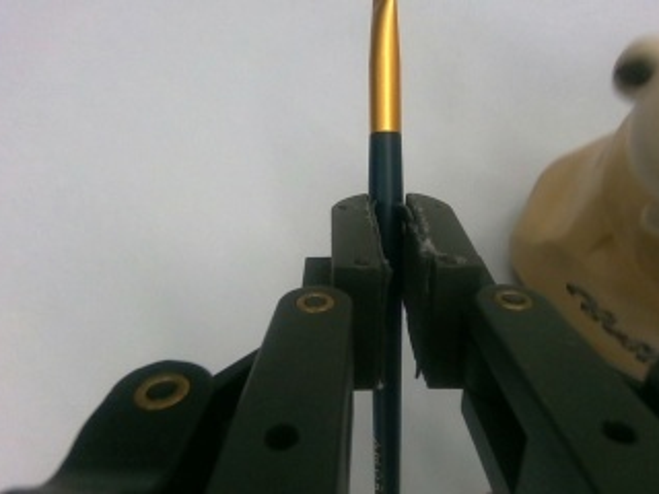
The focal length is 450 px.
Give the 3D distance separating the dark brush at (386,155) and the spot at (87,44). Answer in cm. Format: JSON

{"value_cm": 18.3}

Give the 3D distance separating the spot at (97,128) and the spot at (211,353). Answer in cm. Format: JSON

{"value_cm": 10.9}

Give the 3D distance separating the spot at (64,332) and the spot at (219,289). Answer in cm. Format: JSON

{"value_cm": 6.0}

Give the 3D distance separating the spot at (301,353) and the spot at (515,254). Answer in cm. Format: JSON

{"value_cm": 10.4}

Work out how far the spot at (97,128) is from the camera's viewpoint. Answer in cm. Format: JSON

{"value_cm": 19.5}

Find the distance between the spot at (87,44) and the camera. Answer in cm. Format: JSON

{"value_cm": 20.9}

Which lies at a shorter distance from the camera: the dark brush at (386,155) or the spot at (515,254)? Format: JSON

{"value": "dark brush at (386,155)"}

